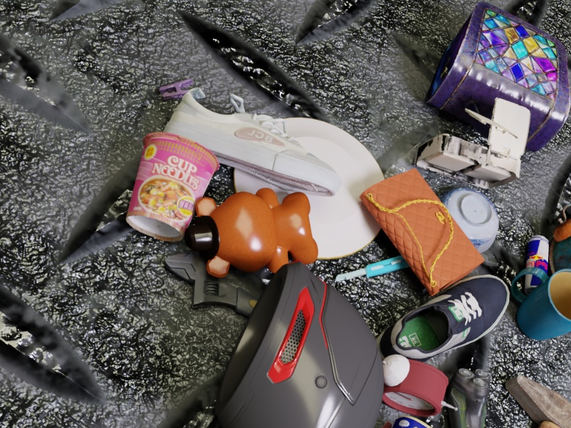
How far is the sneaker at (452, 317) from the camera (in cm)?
92.5
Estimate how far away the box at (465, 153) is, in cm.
99.2
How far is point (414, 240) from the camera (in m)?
0.927
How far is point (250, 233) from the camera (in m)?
0.803
